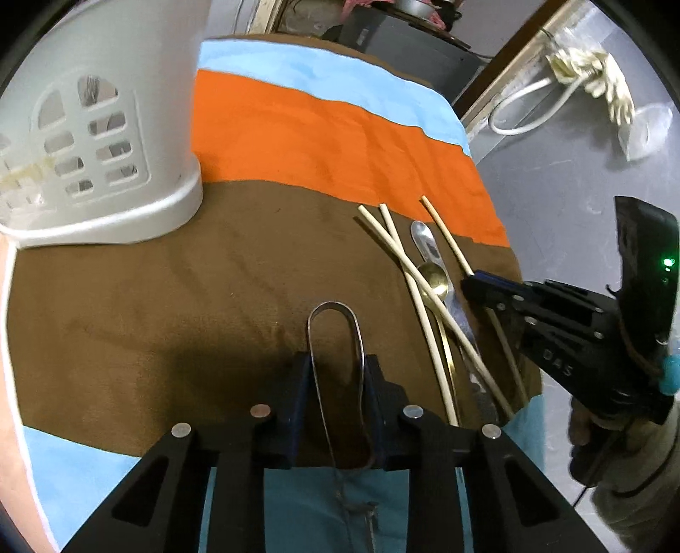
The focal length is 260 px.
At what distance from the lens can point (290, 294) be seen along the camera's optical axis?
128 mm

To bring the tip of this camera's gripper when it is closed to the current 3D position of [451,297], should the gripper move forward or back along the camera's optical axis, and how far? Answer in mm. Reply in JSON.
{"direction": "forward", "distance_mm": 36}

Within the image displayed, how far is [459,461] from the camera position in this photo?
2.44 inches

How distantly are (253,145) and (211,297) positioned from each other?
0.117 meters

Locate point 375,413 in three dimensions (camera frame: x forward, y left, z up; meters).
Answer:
(0.080, -0.013, -0.039)

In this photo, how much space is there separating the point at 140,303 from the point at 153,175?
6.0 centimetres

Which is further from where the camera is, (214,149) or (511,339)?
(214,149)

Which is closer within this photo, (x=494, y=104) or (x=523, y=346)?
(x=523, y=346)

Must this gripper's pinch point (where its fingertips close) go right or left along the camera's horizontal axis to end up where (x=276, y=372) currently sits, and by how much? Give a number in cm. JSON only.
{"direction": "left", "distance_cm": 2.6}

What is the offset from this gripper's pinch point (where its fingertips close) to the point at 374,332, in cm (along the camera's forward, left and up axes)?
(0.4, -2.0, 1.6)

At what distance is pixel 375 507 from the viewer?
95 mm

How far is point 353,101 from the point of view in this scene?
23.1 cm

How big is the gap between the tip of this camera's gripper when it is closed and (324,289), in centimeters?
3.9

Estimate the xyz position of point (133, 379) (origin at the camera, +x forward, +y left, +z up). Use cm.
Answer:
(8.5, 8.8, -3.6)

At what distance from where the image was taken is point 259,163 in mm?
154

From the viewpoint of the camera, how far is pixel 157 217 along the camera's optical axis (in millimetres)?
106

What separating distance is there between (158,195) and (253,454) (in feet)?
0.390

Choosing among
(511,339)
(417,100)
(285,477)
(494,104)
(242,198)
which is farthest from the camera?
(494,104)

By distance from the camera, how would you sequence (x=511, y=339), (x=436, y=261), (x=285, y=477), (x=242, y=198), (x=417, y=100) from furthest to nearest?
1. (x=417, y=100)
2. (x=436, y=261)
3. (x=242, y=198)
4. (x=511, y=339)
5. (x=285, y=477)

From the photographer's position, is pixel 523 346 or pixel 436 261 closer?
pixel 523 346

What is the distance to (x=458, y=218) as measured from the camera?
0.219 metres

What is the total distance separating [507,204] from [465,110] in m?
0.358

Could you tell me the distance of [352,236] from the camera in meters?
0.156

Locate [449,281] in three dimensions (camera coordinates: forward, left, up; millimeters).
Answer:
(171, -79, 10)

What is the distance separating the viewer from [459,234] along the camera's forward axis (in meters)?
0.207

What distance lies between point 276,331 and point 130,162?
102 millimetres

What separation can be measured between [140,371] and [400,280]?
0.148 metres
